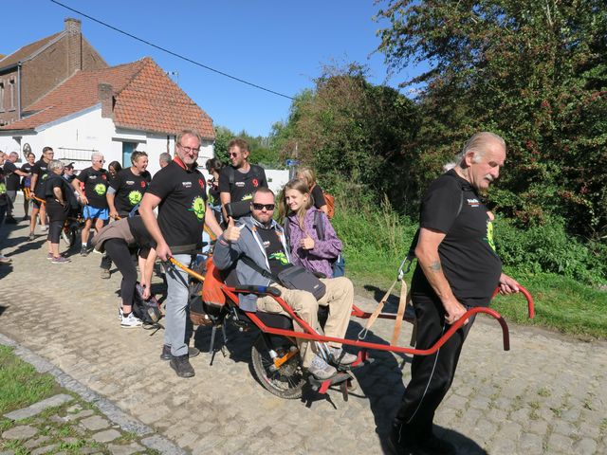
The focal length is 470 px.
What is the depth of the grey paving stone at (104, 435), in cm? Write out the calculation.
Endpoints: (93, 439), (120, 432)
True size ~ 19.9 cm
Apparent size = sqrt((120 - 93)**2 + (439 - 432)**2) = 28 px
Distance = focal length * true size / apparent size = 470 * 19.9 / 28 = 334.0 cm
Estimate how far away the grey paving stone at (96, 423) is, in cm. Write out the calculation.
Endpoints: (80, 426), (107, 419)
True size ~ 20.8 cm
Apparent size = sqrt((107 - 80)**2 + (426 - 419)**2) = 28 px
Distance = focal length * true size / apparent size = 470 * 20.8 / 28 = 349.1 cm
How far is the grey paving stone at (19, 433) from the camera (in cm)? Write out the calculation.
Endpoints: (1, 435), (37, 430)
True size ~ 26.2 cm
Apparent size = sqrt((37 - 1)**2 + (435 - 430)**2) = 36 px
Distance = focal length * true size / apparent size = 470 * 26.2 / 36 = 342.1 cm
